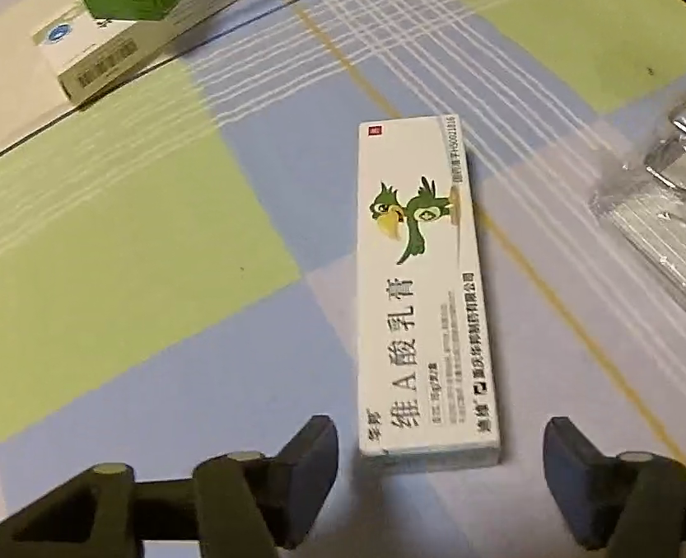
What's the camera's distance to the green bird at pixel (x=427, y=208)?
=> Looking through the camera, the green bird at pixel (x=427, y=208) is about 8.0 in away.
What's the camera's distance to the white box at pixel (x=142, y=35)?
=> Looking through the camera, the white box at pixel (x=142, y=35) is about 12.2 in away.
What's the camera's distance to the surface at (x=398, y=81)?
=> Looking through the camera, the surface at (x=398, y=81) is about 11.0 in away.
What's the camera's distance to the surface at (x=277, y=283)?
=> Looking through the camera, the surface at (x=277, y=283) is about 9.1 in away.
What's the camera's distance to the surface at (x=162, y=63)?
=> Looking through the camera, the surface at (x=162, y=63) is about 12.5 in away.
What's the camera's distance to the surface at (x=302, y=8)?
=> Looking through the camera, the surface at (x=302, y=8) is about 12.6 in away.
